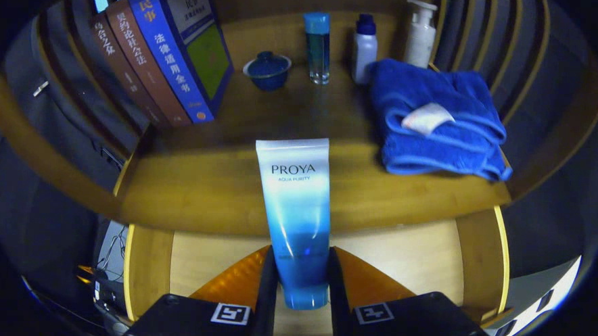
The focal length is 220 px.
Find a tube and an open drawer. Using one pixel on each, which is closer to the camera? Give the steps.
Tube: pixel (297, 214), depth ≈ 11.0 cm
Open drawer: pixel (407, 255), depth ≈ 28.0 cm
Comparison: 11.0 < 28.0
Closer: tube
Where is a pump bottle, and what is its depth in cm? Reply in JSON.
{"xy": [420, 33], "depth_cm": 25.0}
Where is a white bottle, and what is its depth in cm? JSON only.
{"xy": [364, 49], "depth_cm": 27.3}
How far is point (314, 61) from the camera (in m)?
0.314
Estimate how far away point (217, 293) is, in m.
0.075
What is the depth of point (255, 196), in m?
0.237
